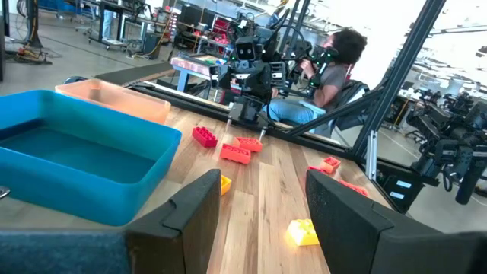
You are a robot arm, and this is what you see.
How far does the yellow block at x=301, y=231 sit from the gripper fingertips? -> 280 millimeters
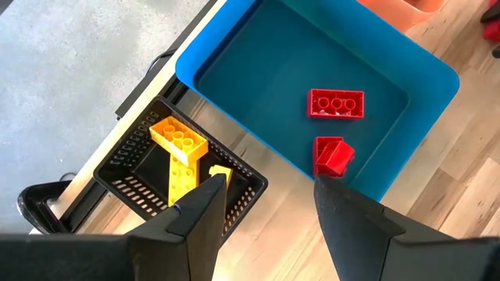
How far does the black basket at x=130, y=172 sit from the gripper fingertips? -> 260 millimeters
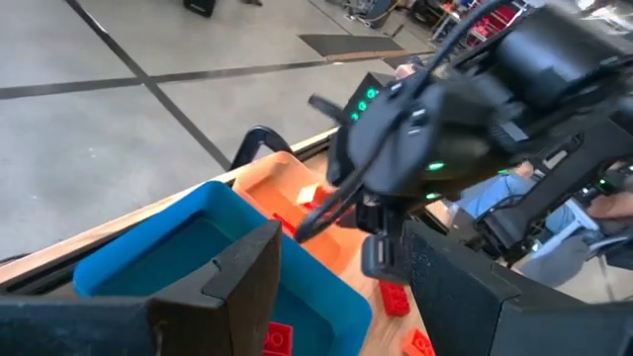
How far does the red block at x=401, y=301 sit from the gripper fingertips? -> 421 millimeters
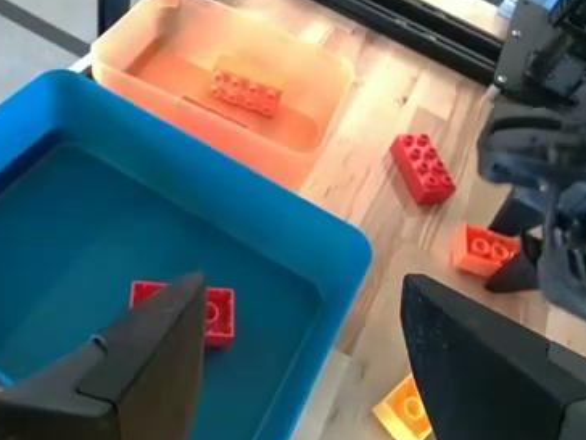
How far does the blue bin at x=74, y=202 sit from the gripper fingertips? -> 309 millimeters
